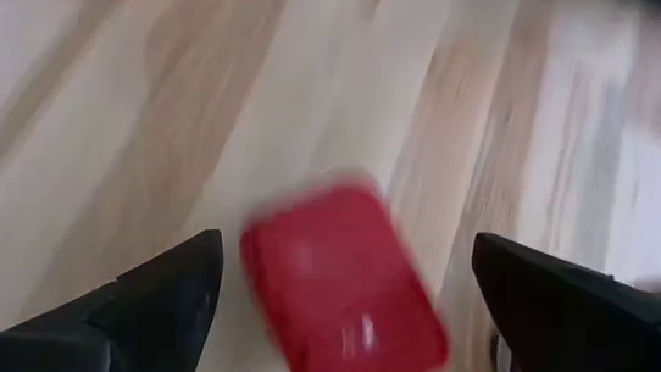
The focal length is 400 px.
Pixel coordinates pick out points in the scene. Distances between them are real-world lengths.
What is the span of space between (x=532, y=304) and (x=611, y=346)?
0.065 feet

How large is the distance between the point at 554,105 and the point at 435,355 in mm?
208

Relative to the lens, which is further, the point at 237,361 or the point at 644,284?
the point at 644,284

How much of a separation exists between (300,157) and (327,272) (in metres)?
0.106

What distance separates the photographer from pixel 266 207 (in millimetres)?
202

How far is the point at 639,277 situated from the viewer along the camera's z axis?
233mm

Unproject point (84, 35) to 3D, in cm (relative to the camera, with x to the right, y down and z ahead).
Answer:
(-13.6, -8.3, 21.0)

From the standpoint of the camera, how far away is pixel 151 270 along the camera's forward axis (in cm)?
7.8

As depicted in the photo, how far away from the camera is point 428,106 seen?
0.239 meters

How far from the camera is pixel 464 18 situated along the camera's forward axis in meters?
0.265

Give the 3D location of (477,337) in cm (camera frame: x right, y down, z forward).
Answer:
(7.4, 7.7, 20.4)

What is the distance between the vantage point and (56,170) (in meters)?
0.187

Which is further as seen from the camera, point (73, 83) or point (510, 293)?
point (73, 83)

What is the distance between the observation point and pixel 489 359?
20.2 cm

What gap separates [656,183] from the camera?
0.255 m

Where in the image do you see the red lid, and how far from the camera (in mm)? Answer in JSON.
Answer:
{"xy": [342, 287], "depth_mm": 116}

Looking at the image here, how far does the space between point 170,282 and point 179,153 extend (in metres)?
0.141

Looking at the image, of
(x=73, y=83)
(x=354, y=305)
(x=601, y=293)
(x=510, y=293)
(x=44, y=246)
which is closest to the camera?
(x=601, y=293)
